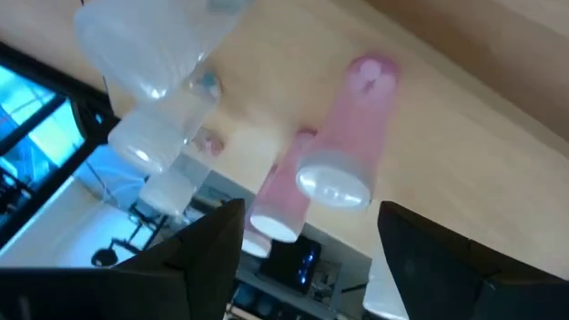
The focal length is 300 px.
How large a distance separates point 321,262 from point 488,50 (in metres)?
3.208

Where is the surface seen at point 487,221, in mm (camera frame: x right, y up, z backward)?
(128, -39, -183)

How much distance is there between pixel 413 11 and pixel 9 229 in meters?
0.339

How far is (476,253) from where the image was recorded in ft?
0.208

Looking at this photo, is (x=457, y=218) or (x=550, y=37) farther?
(x=457, y=218)

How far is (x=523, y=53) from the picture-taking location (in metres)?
0.142

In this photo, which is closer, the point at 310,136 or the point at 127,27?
the point at 127,27

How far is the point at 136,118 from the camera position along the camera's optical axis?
0.464 feet

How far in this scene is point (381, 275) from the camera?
0.211m

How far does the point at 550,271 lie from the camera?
199mm

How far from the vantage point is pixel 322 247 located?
2.876m

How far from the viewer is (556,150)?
128mm

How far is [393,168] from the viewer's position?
0.581 feet

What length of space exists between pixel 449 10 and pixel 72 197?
4634mm

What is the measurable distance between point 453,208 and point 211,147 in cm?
17.3

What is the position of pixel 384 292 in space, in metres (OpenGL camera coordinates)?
(0.070, -0.092, -0.203)

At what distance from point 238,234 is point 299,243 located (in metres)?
2.874

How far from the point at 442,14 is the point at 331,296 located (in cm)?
325.6

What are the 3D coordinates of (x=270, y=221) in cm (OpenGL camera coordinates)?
(-0.7, -3.0, -14.7)

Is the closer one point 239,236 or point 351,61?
point 239,236

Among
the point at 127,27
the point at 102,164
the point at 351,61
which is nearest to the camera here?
the point at 127,27

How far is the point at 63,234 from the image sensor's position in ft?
11.729

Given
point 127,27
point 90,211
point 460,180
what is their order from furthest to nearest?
point 90,211 > point 460,180 > point 127,27
